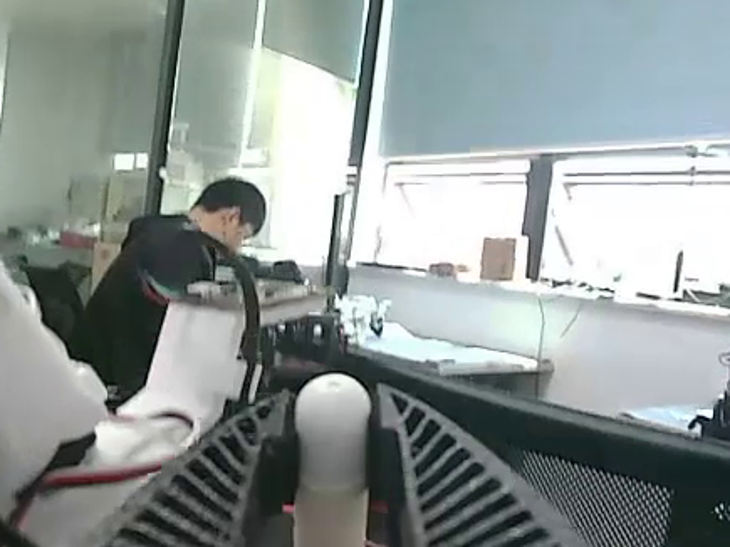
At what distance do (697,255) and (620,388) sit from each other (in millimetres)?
462

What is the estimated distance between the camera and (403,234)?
11.047 feet

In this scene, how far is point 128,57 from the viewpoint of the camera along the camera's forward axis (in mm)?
3098

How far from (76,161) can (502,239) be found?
170.5 cm

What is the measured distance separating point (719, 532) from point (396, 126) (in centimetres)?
288.9

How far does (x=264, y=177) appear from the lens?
11.190 ft

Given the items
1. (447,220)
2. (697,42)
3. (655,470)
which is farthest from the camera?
(447,220)

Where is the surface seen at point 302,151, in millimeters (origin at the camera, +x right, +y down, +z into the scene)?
(-283, -555, 3476)

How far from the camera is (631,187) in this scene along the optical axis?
2489mm

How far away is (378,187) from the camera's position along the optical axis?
3436mm

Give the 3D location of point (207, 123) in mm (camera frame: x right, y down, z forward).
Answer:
(-673, -642, 3270)

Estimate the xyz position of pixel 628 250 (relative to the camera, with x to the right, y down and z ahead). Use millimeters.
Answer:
(862, -74, 2479)

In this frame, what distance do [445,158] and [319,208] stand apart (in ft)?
2.411

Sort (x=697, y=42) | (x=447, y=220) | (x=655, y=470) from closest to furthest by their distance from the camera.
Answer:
(x=655, y=470)
(x=697, y=42)
(x=447, y=220)

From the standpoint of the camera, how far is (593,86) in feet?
8.146

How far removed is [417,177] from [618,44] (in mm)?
1113

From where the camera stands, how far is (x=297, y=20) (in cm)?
338.9

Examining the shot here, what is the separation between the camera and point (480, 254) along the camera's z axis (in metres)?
3.000

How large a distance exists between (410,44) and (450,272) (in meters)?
0.994

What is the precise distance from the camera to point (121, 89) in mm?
3101

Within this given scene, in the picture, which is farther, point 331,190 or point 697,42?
point 331,190

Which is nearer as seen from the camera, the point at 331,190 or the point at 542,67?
the point at 542,67
